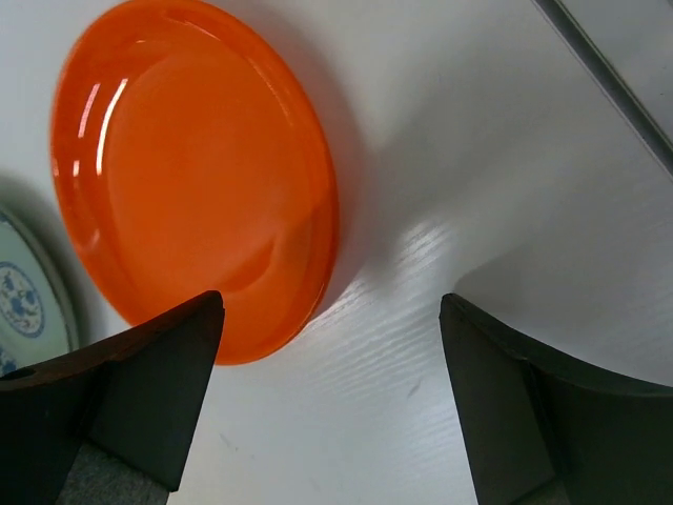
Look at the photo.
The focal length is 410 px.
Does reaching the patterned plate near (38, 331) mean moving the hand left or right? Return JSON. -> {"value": "left"}
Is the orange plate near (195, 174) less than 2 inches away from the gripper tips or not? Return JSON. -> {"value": false}
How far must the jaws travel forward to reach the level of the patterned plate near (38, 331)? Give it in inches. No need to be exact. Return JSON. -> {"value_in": 2}
